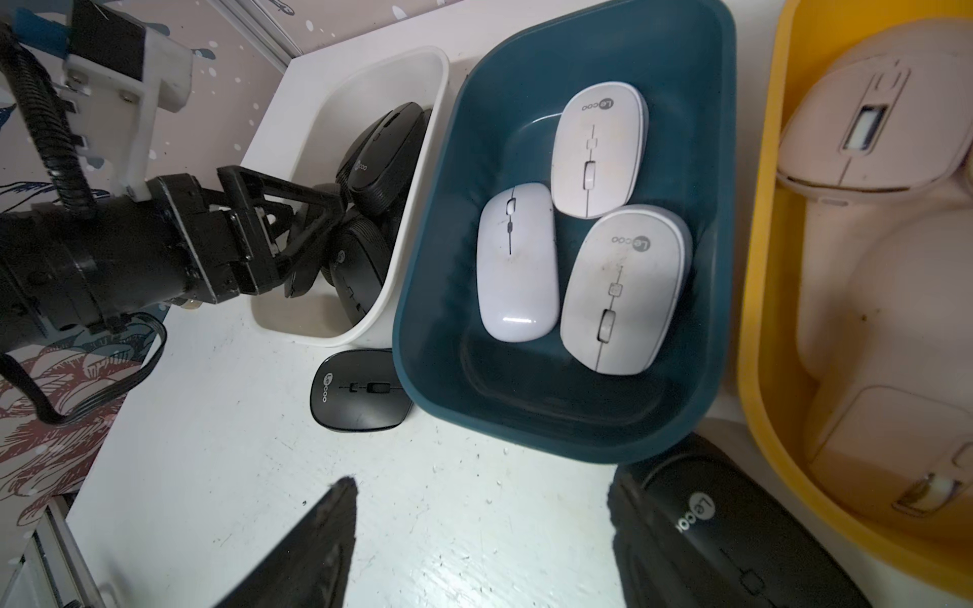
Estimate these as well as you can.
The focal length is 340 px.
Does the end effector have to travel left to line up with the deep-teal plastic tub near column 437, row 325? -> Yep.
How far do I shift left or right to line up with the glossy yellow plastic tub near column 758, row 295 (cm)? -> 10.2 centimeters to the right.
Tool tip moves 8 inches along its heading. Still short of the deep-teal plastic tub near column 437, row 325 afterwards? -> Nope.
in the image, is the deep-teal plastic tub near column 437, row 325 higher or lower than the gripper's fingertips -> Higher.
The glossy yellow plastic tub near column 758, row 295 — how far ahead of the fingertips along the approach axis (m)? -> 0.053 meters.
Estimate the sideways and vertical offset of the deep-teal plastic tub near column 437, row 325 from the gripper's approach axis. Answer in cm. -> 3.2 centimeters to the left; 2.7 centimeters down.
